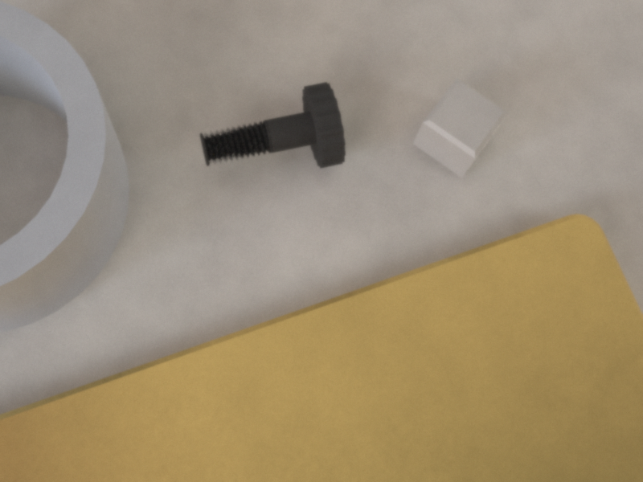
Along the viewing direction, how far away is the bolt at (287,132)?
11.1in
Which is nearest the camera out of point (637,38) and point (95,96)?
Point (95,96)
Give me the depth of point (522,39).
12.6in
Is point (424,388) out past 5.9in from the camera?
Yes
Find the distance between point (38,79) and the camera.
10.7in
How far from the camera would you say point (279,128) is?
11.1in
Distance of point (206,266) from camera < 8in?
No
